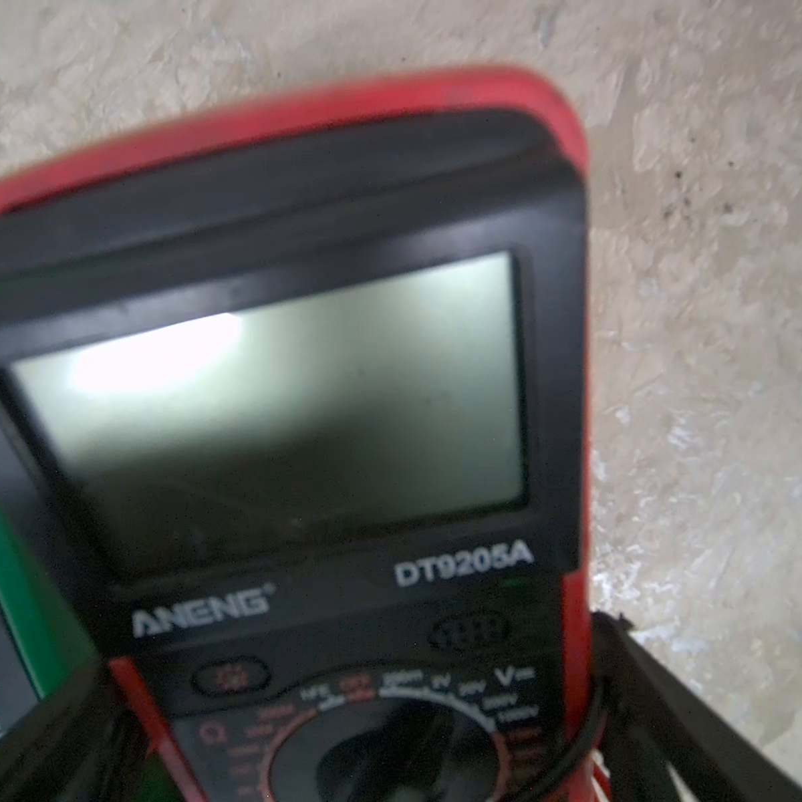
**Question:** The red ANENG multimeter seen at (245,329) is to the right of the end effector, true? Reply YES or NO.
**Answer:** NO.

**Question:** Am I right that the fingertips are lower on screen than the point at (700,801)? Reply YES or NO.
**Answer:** NO.

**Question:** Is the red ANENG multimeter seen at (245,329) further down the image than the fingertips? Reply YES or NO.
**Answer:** NO.

